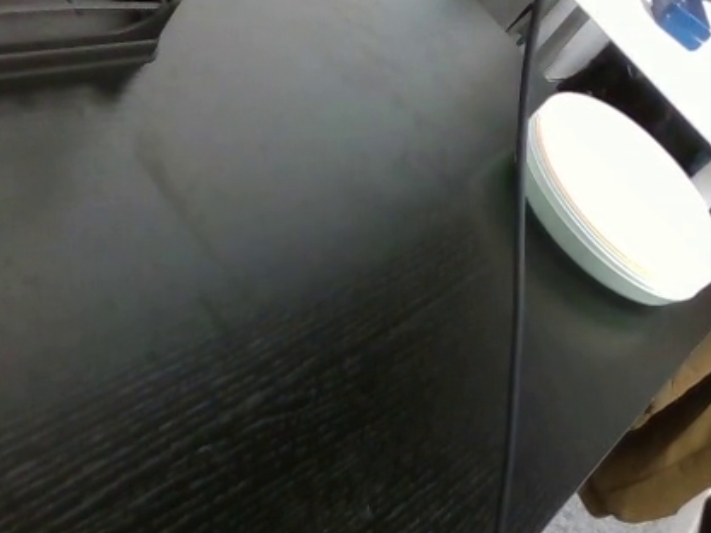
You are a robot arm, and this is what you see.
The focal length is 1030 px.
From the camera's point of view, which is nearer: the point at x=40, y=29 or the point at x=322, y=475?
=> Going with the point at x=322, y=475.
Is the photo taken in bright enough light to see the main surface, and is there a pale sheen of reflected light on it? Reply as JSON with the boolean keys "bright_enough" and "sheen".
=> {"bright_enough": true, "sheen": true}
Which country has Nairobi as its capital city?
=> Nairobi is the capital of Kenya.
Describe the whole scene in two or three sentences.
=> A dark tabletop with a visible wood-like grain fills most of the view, and a thin black cable runs down across the right part of the picture. A round, whitish plate-like object sits near the right edge, with a white surface and something blue in the corner above it. Part of a black object shows at the top left, and something brown is visible at the lower right.
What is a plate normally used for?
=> Serving or holding food
